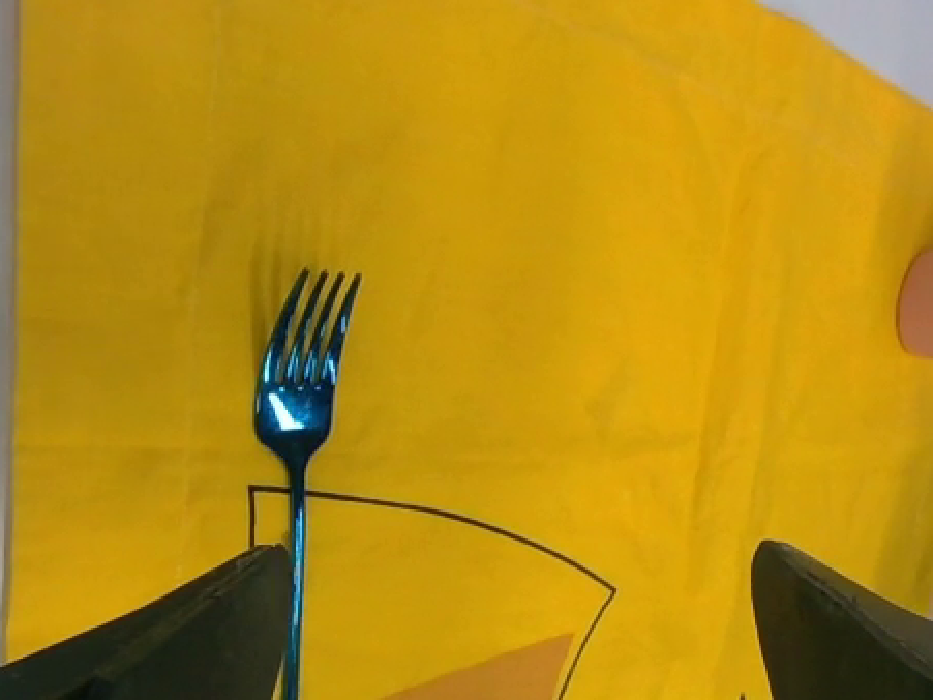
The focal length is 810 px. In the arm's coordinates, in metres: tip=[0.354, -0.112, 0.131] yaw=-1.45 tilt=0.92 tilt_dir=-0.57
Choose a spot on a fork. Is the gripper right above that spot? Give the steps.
Fork: at (298, 371)
Where the gripper would land: (274, 465)
Gap right in the image ≈ 0.007 m
Gap up in the image ≈ 0.027 m
Image right, in the arm's axes = (cos(yaw), sin(yaw)) = (cos(-1.45), sin(-1.45)) = (0.121, -0.993)
Image up, in the arm's axes = (-sin(yaw), cos(yaw)) = (0.993, 0.121)
Move = gap right × image right + gap up × image up = 0.007 × (0.121, -0.993) + 0.027 × (0.993, 0.121) = (0.028, -0.004) m
Target = tip + move = (0.354, -0.112) + (0.028, -0.004) = (0.382, -0.116) m
Length of the move = √(0.028² + (-0.004)²) = 0.028 m
Lined up (within 0.02 m)? 0.028 ≥ 0.02, so no
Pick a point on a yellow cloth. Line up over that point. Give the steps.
Yellow cloth: at (634, 212)
Where the gripper would land: (274, 465)
Gap right in the image ≈ 0.143 m
Gap up in the image ≈ 0.077 m
Image right, in the arm's axes = (cos(yaw), sin(yaw)) = (cos(-1.45), sin(-1.45)) = (0.121, -0.993)
Image up, in the arm's axes = (-sin(yaw), cos(yaw)) = (0.993, 0.121)
Move = gap right × image right + gap up × image up = 0.143 × (0.121, -0.993) + 0.077 × (0.993, 0.121) = (0.094, -0.133) m
Target = tip + move = (0.354, -0.112) + (0.094, -0.133) = (0.448, -0.245) m
Length of the move = √(0.094² + (-0.133)²) = 0.163 m
Already lined up (within 0.02 m)? 0.163 ≥ 0.02, so no
